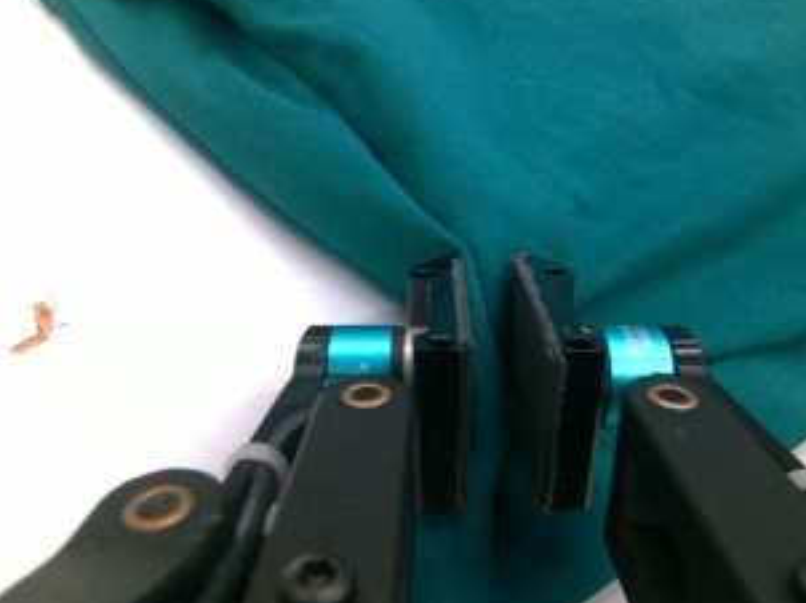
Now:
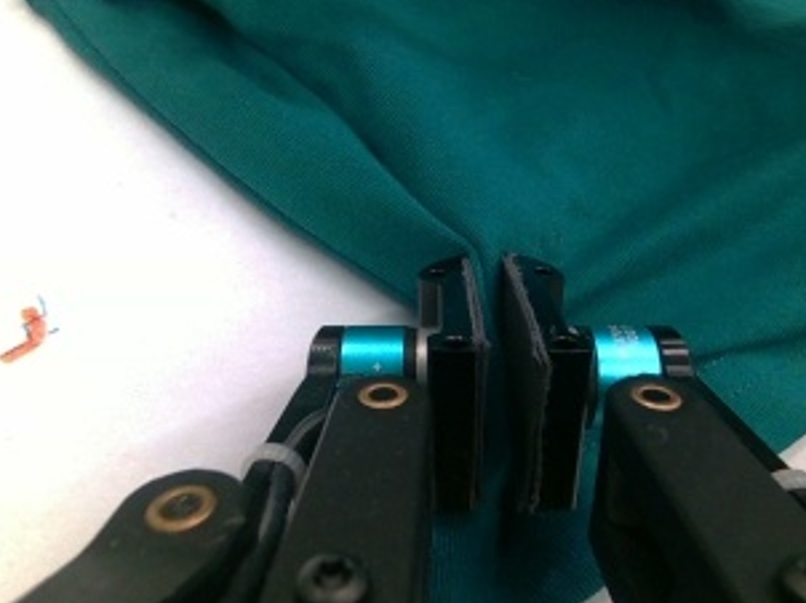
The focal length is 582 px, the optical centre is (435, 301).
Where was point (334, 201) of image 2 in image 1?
[338, 197]
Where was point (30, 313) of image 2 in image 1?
[40, 307]
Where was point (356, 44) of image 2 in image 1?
[360, 40]
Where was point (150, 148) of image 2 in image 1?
[157, 144]
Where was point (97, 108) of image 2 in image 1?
[105, 105]
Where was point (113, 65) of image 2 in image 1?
[120, 62]
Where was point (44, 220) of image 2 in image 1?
[53, 216]
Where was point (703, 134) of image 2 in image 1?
[707, 129]
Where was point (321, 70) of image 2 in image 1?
[325, 67]
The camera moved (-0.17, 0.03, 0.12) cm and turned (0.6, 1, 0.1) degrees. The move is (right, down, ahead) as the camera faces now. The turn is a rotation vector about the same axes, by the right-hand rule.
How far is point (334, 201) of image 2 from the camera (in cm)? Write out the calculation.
In image 1: (338, 197)
Lens distortion: small
Corrected for the turn = (338, 197) rotated by (-0.6, -1, -0.1) degrees = (328, 203)
Disparity in x = 328 - 334 = -6 px, too small to triangulate
Depth by eye ≈ 11.0 cm
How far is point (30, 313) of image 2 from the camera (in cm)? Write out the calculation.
In image 1: (40, 307)
Lens distortion: small
Corrected for the turn = (40, 307) rotated by (-0.6, -1, -0.1) degrees = (25, 314)
Disparity in x = 25 - 30 = -5 px, too small to triangulate
Depth by eye ≈ 10.9 cm
